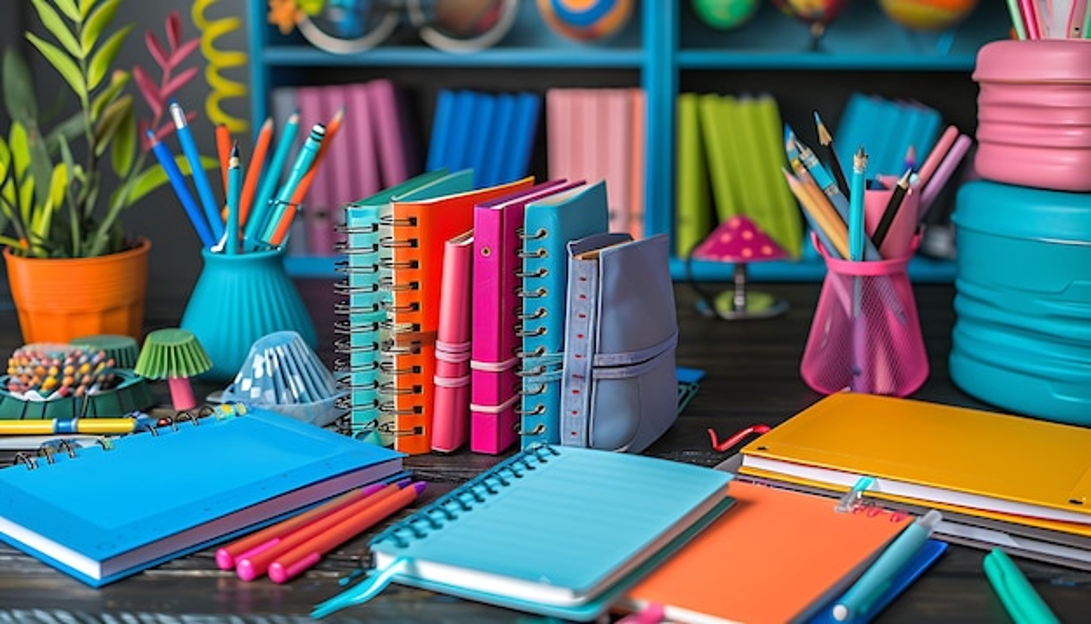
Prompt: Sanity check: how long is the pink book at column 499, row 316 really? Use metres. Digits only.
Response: 0.20

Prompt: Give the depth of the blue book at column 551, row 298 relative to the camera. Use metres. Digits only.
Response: 1.63

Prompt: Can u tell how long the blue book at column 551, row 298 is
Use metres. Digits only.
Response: 0.20

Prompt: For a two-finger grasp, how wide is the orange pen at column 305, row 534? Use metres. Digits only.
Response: 0.01

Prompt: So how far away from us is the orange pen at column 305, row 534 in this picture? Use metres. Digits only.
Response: 1.46

